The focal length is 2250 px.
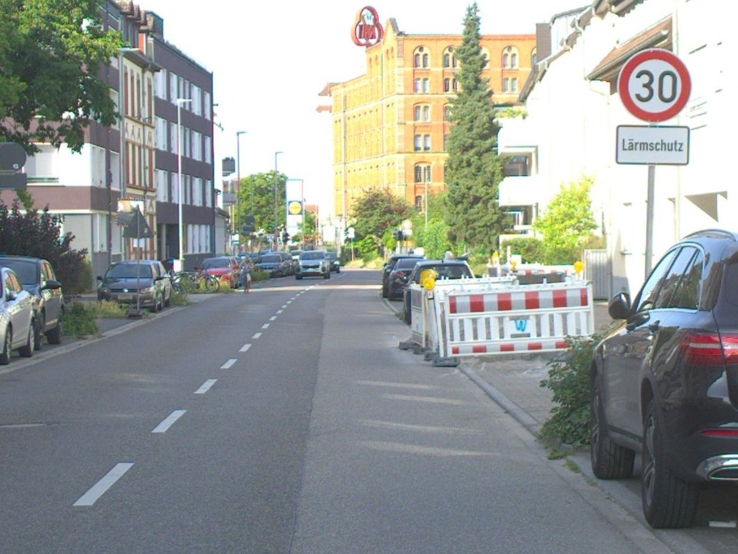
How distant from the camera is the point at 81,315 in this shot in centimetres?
4127

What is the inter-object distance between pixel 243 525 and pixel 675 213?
1666 inches

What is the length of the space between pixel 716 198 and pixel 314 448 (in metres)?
32.2

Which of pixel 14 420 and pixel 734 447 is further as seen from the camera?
pixel 14 420

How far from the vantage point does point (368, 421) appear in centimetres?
2038

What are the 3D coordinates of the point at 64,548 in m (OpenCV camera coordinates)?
(-1.57, 1.39, 11.58)

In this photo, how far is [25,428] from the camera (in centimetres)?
1994

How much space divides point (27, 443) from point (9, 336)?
15.0 m

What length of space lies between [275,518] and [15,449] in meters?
5.35

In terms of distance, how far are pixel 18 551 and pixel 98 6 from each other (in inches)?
2625

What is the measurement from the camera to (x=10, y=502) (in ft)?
45.7

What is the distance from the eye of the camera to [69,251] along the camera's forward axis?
4536cm

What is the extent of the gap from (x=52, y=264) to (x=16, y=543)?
2863 centimetres

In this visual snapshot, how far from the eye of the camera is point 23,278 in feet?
112

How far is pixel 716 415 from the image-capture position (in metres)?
11.8

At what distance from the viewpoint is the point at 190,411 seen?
21355 mm

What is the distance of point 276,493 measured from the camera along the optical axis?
14288mm

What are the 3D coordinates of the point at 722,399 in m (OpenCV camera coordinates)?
(1.83, 0.63, 11.66)

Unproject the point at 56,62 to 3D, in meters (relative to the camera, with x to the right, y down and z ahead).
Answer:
(-10.56, -7.18, 75.80)
